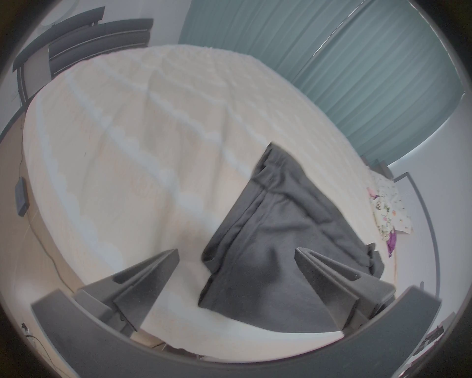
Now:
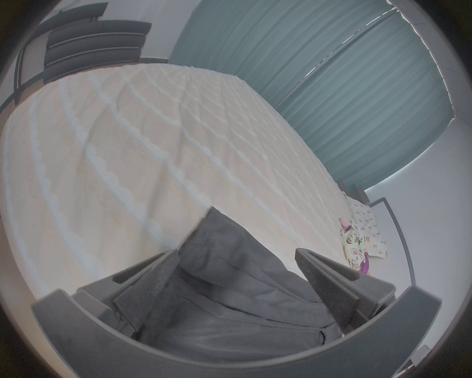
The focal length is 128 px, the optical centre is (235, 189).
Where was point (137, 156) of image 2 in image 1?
[199, 103]
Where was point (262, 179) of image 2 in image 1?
[300, 135]
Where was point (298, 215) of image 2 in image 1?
[333, 171]
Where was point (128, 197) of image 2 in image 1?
[200, 129]
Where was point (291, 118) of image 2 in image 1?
[309, 94]
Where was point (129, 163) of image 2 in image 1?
[194, 108]
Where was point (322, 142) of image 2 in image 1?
[342, 116]
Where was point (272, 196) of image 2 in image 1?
[310, 150]
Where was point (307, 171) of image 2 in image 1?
[333, 139]
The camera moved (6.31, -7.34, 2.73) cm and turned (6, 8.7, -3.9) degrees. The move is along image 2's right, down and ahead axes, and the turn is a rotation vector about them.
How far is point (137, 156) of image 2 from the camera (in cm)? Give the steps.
Match in image 1: (199, 103)
Lens distortion: too large to triangulate
Depth by eye ≈ 15.1 cm
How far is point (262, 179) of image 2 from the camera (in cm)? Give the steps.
Match in image 1: (300, 135)
Lens distortion: too large to triangulate
Depth by eye ≈ 30.4 cm
